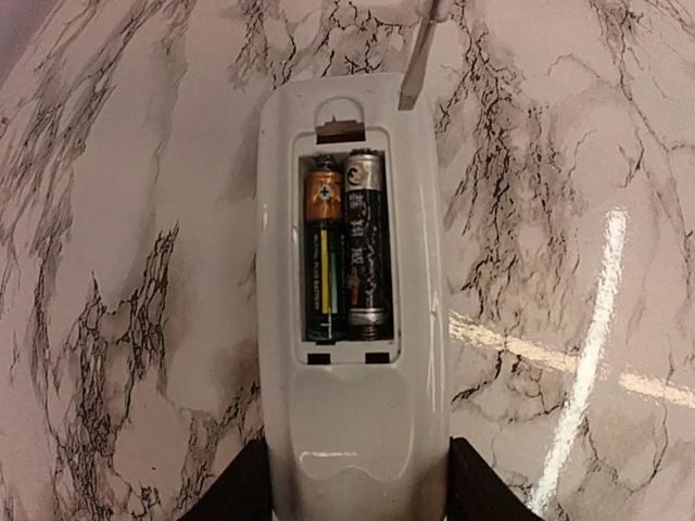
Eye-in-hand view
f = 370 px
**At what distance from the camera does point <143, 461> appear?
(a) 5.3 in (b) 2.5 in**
(a) 5.3 in

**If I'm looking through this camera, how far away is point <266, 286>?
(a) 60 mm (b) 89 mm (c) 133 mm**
(b) 89 mm

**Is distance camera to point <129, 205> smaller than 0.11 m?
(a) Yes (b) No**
(b) No

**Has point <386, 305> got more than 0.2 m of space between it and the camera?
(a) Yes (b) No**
(b) No

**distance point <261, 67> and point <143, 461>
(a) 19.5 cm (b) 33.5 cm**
(a) 19.5 cm

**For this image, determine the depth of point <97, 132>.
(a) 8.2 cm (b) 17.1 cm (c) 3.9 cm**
(b) 17.1 cm

